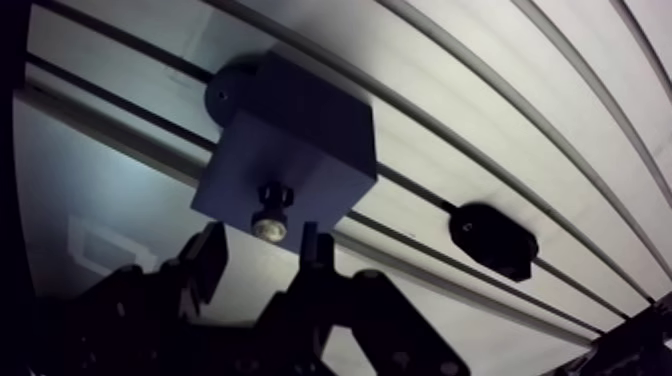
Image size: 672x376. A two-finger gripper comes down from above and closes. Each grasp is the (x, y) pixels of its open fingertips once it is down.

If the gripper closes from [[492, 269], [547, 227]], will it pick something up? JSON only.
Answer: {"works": true}

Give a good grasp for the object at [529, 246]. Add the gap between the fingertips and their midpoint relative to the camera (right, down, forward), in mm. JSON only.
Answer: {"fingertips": [[459, 257], [538, 225]], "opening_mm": 76, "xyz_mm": [144, 38, 307]}

